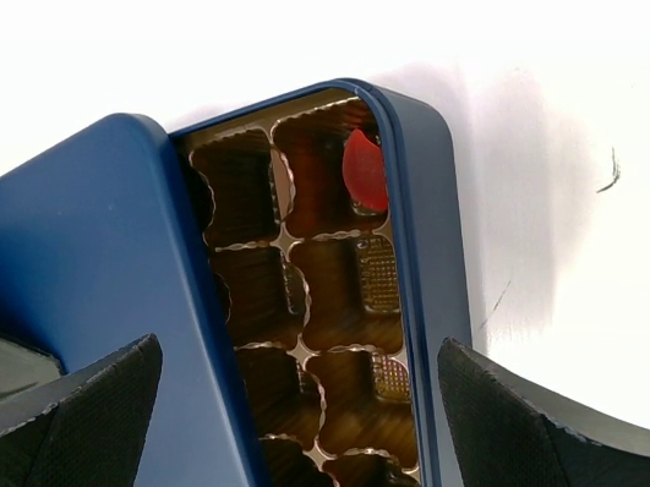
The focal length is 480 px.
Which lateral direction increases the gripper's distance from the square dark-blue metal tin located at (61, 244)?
right
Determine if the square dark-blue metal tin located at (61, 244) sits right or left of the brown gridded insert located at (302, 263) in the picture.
left
